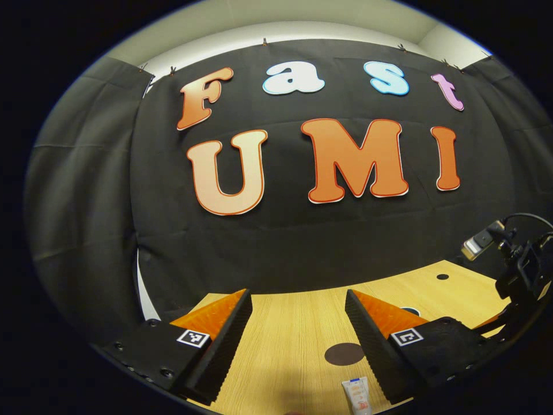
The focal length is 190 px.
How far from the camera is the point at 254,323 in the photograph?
22.08 inches

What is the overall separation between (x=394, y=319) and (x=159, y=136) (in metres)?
0.978

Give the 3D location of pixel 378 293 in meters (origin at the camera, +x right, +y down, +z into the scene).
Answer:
(0.413, 0.405, 0.599)

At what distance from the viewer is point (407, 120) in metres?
0.544

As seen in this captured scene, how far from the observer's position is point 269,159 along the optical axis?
641mm

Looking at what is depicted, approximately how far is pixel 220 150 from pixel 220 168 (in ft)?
0.251

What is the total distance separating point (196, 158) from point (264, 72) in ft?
1.644

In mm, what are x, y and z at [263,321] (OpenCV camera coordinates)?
(-63, 482, 569)

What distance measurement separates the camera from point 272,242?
69.2cm

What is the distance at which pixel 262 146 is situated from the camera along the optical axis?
636 mm

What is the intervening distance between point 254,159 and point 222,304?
0.601 metres

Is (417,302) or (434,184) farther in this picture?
(434,184)

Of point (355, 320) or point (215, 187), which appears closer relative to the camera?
point (355, 320)

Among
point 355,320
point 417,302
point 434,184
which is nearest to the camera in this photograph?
point 355,320

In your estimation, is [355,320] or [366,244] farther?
[366,244]

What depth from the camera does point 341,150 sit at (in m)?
0.596

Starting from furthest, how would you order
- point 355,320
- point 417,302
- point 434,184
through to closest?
point 434,184 > point 417,302 > point 355,320

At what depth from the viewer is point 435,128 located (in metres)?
0.518

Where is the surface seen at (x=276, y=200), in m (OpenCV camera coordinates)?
(0.001, -0.029, 0.661)

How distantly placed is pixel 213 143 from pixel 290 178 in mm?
337

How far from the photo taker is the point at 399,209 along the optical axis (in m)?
0.612

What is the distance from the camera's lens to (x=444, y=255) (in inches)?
24.22

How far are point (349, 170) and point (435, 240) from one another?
1.907 ft
